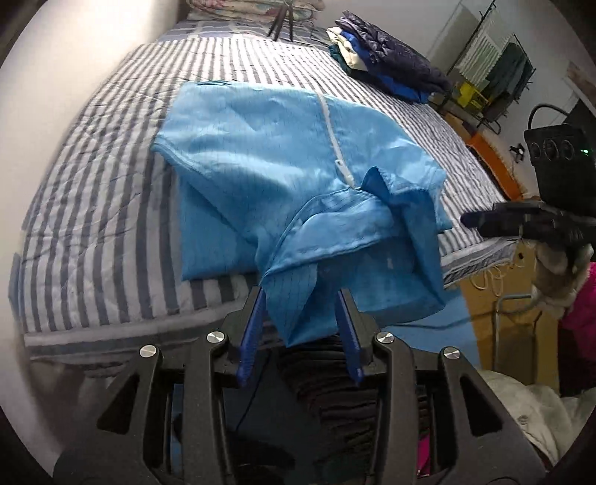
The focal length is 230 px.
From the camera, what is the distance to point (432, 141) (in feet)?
1.41

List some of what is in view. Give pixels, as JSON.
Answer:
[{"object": "pink sleeve", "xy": [581, 299]}, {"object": "striped bed", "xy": [93, 179]}]

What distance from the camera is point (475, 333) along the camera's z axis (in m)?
0.60

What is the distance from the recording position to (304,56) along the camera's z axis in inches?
19.58

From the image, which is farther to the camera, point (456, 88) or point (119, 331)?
point (456, 88)

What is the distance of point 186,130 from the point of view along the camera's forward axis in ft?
0.60

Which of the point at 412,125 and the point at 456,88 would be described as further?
the point at 456,88

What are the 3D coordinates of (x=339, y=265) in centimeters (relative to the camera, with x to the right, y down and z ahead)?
(3.0, 2.0, 16.4)

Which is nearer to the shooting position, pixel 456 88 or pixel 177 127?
pixel 177 127

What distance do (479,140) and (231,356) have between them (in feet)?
7.05

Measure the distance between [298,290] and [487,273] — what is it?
106.5 cm

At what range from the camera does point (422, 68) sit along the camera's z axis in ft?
1.35

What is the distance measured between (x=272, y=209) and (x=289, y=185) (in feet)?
0.08

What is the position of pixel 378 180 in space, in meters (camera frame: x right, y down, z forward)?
(0.069, -0.049, 0.186)

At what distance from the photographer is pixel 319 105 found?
0.25m

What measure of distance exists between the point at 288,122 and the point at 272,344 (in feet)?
0.70

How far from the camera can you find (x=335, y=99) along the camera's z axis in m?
0.26

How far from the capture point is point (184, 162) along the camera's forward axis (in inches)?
6.50
